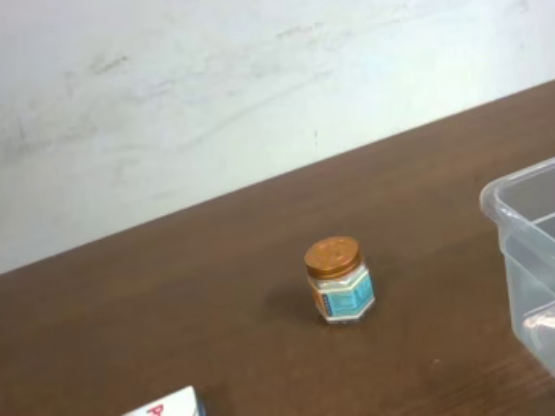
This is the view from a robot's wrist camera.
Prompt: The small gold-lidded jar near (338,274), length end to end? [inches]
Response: roughly 2.4 inches

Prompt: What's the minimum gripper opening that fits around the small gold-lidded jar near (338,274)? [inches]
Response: roughly 1.6 inches

